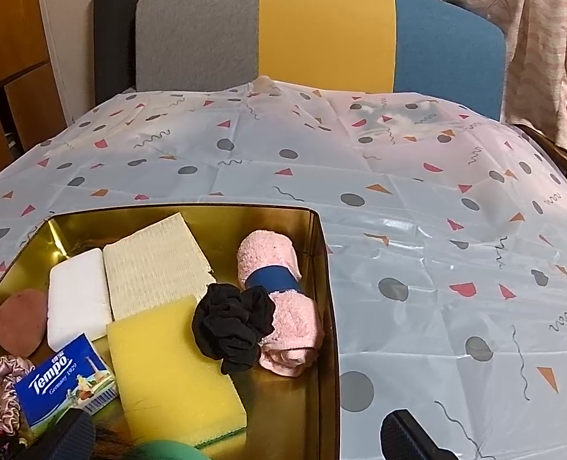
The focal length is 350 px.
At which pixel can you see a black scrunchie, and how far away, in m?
[235, 322], 0.185 m

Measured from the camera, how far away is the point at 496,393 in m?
0.230

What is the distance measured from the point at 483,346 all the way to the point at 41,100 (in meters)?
1.555

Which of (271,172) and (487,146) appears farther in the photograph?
(487,146)

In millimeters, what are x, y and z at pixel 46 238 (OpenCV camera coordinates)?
(-244, -4, 301)

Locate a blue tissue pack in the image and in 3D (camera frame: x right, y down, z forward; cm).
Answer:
[66, 380], at (-14.5, 9.6, 18.1)

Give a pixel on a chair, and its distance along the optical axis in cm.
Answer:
[317, 36], 86.9 cm

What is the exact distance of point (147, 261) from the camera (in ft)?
0.913

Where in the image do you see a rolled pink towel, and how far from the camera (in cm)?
(285, 305), 23.1 cm

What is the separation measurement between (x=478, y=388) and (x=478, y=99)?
0.975m

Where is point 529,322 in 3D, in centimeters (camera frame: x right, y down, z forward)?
(27.8, 8.0, 30.2)

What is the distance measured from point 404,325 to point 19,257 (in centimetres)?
36.1

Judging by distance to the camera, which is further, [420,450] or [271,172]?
[271,172]

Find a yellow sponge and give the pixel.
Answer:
(172,372)

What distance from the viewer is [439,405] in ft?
0.718

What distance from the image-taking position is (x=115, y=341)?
0.205 m

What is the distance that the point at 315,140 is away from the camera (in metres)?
0.620

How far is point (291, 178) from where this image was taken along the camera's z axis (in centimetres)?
46.8

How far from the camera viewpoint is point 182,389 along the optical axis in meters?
0.181

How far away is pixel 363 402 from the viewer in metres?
0.218

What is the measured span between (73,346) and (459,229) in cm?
44.2

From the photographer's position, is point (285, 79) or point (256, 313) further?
point (285, 79)

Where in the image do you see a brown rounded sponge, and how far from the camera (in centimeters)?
[18,320], 20.7 centimeters
